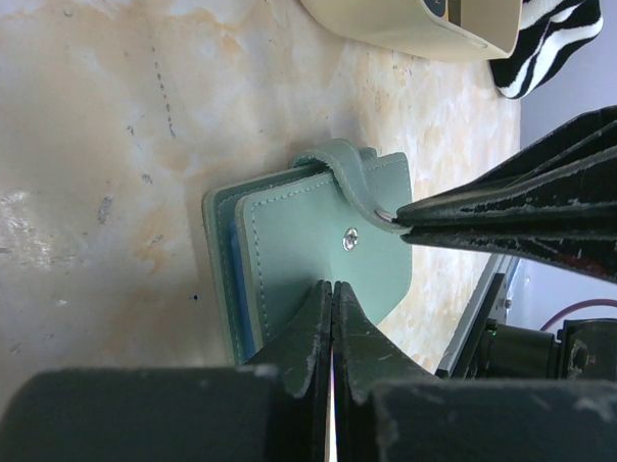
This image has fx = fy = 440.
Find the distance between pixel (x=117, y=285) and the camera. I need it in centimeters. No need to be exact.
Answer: approx. 10 centimeters
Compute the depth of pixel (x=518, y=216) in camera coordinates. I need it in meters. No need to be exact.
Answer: approx. 0.12 meters
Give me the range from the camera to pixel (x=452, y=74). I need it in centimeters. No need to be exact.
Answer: approx. 29 centimeters
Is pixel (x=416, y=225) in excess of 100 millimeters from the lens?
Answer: yes
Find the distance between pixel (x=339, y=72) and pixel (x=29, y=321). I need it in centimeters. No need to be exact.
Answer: approx. 14 centimeters
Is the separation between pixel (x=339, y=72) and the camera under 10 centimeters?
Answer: no
